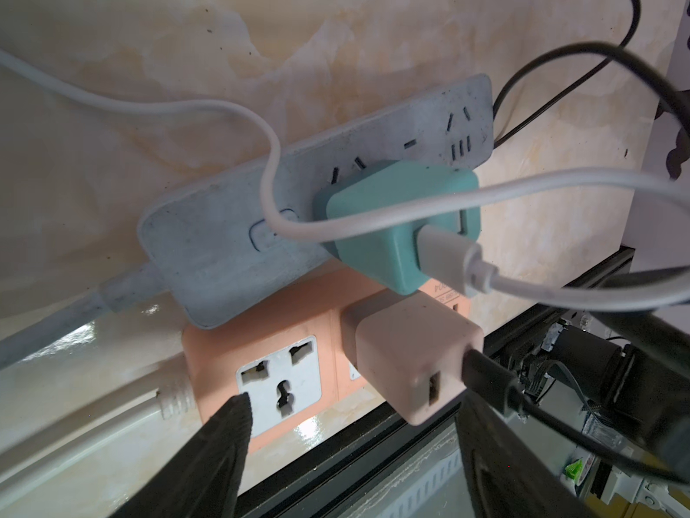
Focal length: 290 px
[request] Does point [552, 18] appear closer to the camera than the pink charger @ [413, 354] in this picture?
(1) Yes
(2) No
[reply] (2)
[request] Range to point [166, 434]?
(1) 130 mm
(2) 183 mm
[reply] (1)
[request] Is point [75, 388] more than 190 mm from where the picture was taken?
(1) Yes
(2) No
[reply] (2)
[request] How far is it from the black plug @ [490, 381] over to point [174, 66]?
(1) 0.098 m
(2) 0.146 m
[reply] (2)
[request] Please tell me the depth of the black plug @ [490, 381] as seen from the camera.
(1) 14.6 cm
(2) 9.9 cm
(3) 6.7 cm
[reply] (2)
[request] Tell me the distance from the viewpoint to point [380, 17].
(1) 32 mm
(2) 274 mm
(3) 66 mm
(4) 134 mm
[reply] (4)
